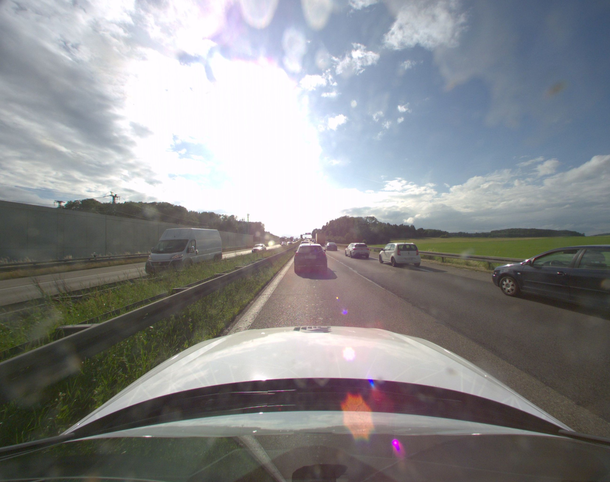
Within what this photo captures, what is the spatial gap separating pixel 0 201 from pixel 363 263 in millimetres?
29612

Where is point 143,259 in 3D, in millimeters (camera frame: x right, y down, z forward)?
(-19676, 2270, 27119)

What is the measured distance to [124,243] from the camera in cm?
3133

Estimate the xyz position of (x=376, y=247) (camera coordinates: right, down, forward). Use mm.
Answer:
(8898, 1009, 30345)

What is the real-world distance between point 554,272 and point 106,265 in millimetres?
29023

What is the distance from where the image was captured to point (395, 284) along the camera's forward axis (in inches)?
315

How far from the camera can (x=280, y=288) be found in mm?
7788

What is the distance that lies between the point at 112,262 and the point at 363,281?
25.6m

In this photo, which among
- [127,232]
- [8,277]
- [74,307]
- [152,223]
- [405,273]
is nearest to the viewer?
[74,307]

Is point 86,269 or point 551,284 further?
point 86,269

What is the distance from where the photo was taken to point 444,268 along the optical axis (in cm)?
1295

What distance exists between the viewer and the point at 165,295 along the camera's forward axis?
13.5 ft

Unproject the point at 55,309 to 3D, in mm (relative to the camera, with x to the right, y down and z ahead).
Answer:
(-4111, 1118, 3698)

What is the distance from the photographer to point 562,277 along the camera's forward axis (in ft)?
16.6

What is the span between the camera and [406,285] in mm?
7747

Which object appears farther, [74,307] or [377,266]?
[377,266]

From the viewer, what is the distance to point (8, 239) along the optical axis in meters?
19.1

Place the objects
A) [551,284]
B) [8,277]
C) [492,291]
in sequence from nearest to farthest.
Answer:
[551,284] < [492,291] < [8,277]

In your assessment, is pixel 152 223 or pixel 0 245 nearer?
pixel 0 245

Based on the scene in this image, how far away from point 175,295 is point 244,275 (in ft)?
15.4

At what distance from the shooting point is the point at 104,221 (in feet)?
92.9

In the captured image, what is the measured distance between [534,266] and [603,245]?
4.05 ft

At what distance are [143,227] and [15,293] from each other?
29877 mm
